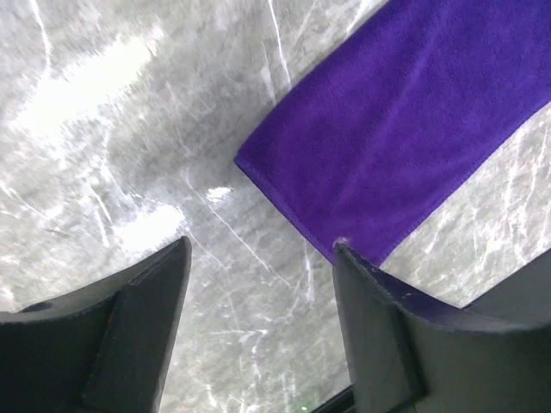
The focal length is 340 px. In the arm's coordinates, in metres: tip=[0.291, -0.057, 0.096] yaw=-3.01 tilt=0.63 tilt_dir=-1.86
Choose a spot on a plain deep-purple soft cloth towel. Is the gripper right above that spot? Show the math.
Plain deep-purple soft cloth towel: at (380, 133)
Spot straight below the gripper: (230, 196)
Offset right in the image ≈ 0.107 m
Offset up in the image ≈ 0.040 m
Image right, in the arm's axes = (cos(yaw), sin(yaw)) = (cos(-3.01), sin(-3.01)) = (-0.991, -0.131)
Image up, in the arm's axes = (-sin(yaw), cos(yaw)) = (0.131, -0.991)
Move = offset right × image right + offset up × image up = 0.107 × (-0.991, -0.131) + 0.040 × (0.131, -0.991) = (-0.101, -0.054) m
Target = tip + move = (0.291, -0.057) + (-0.101, -0.054) = (0.190, -0.111) m
Length of the move = √((-0.101)² + (-0.054)²) = 0.115 m
Lined up (within 0.02 m)? 0.115 ≥ 0.02, so no
